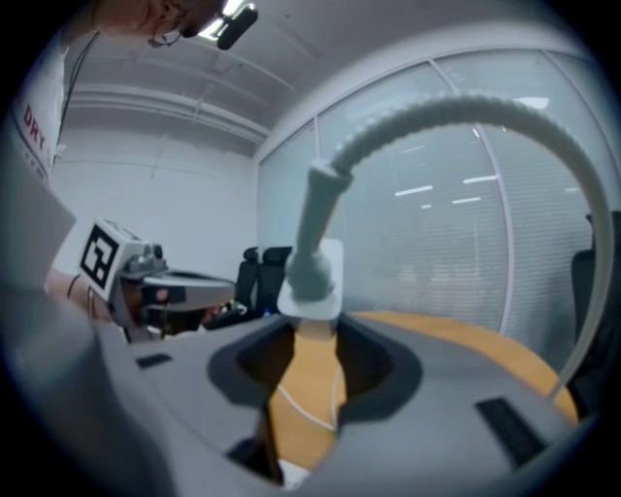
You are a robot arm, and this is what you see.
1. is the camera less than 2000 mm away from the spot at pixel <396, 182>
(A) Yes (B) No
A
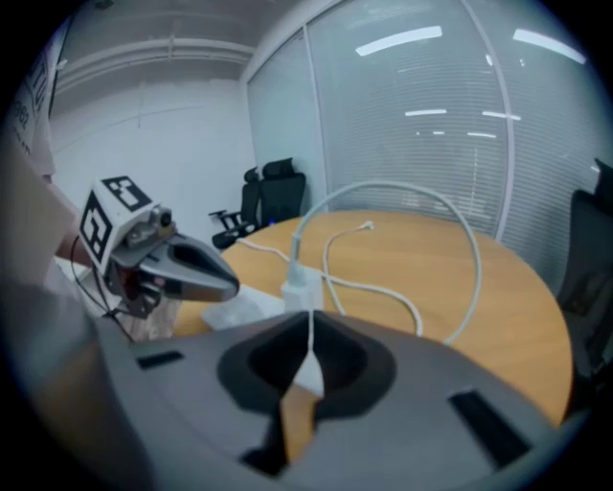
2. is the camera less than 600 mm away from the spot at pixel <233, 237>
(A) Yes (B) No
B
